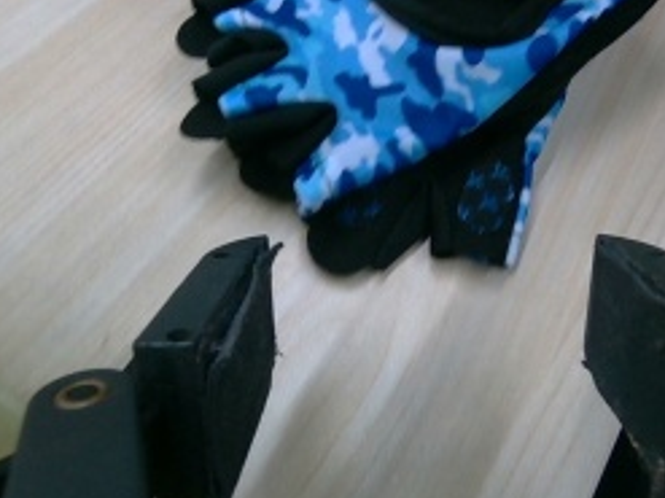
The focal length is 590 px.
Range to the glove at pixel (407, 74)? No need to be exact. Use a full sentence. The glove at pixel (407, 74) appears at a camera distance of 0.14 metres.
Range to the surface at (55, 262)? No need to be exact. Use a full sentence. The surface at (55, 262) appears at a camera distance of 0.15 metres.
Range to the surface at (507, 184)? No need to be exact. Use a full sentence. The surface at (507, 184) appears at a camera distance of 0.14 metres.
